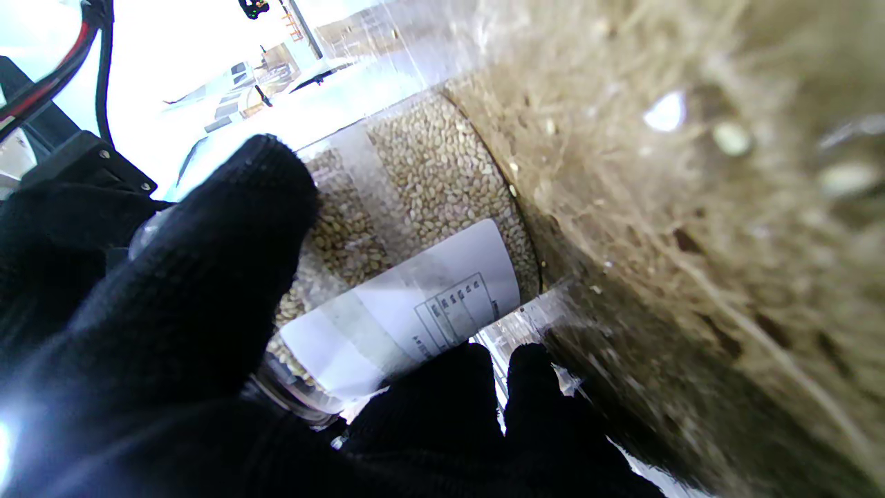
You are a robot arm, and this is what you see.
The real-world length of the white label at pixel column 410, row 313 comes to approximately 6.0 centimetres.
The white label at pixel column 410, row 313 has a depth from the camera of 9.7 centimetres.
